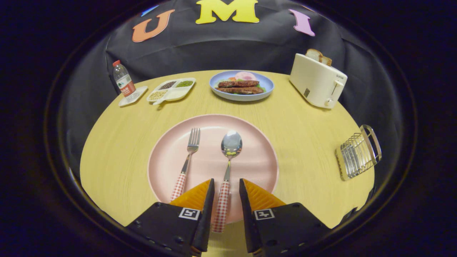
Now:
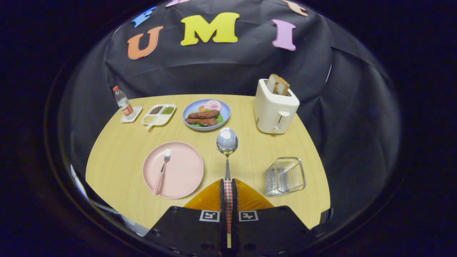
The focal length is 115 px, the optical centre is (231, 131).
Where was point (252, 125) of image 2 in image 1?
[299, 98]
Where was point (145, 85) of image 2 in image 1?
[150, 68]
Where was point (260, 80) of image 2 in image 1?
[298, 54]
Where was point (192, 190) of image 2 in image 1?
hidden
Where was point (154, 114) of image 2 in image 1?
[165, 88]
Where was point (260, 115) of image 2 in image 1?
[311, 85]
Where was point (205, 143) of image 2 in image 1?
[251, 117]
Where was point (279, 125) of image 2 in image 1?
[332, 97]
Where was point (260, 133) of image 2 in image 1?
[311, 107]
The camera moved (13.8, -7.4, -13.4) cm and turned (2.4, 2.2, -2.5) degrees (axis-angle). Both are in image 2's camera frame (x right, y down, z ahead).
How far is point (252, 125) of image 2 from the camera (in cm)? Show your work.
In image 1: (299, 98)
Lens distortion: too large to triangulate
Estimated depth ≈ 48.7 cm
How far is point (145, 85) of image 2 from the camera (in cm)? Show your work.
In image 1: (150, 68)
Lens distortion: too large to triangulate
Estimated depth ≈ 61.7 cm
